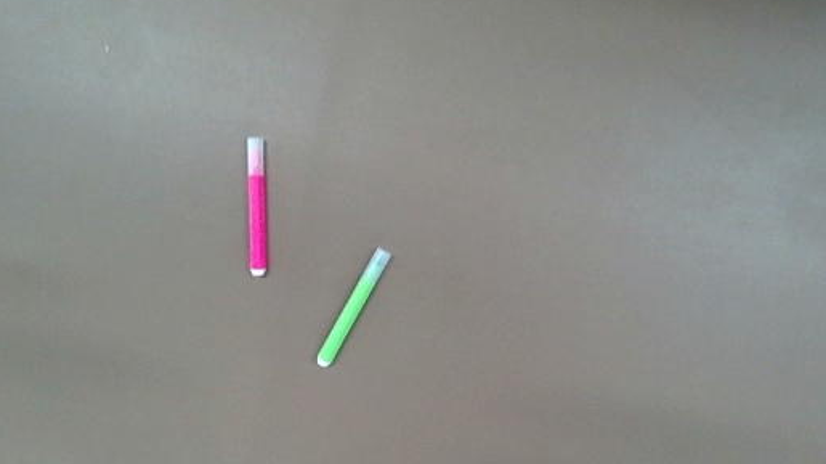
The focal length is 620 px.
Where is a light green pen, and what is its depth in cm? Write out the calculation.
Pixel: (332, 345)
Edges: (321, 365), (385, 250)
Size in the image = √((385 − 321)² + (365 − 250)²) = 132 px
True size ≈ 13.3 cm
Distance = focal length × true size ÷ size in the image = 620 × 13.3 ÷ 132 = 62.5 cm
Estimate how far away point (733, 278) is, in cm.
61.0
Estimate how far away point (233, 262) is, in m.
0.624
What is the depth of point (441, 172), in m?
0.603
